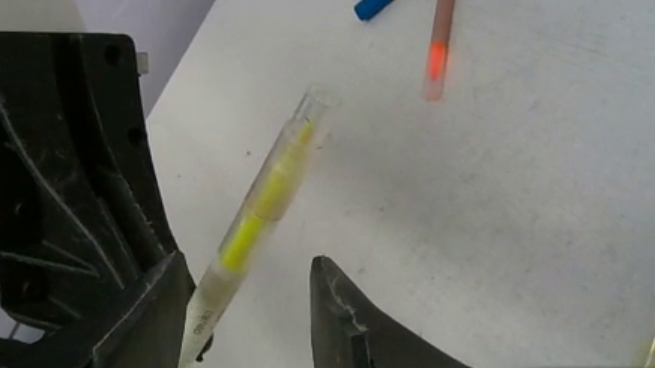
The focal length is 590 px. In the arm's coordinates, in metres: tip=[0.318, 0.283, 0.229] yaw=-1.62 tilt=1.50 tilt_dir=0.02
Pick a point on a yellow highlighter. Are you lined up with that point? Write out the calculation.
Yellow highlighter: pixel (283, 170)
Spot straight below the gripper: (247, 270)
Gap right in the picture ≈ 0.022 m
Gap up in the picture ≈ 0.014 m
Picture right, in the arm's axes = (cos(yaw), sin(yaw)) = (cos(-1.62), sin(-1.62)) = (-0.049, -0.999)
Picture up, in the arm's axes = (-sin(yaw), cos(yaw)) = (0.999, -0.049)
Move = gap right * picture right + gap up * picture up = 0.022 * (-0.049, -0.999) + 0.014 * (0.999, -0.049) = (0.013, -0.023) m
Goal = tip + move = (0.318, 0.283) + (0.013, -0.023) = (0.331, 0.260) m
Distance to move = sqrt(0.013^2 + (-0.023)^2) = 0.026 m
Lined up (within 0.02 m)? 0.026 >= 0.02, so no
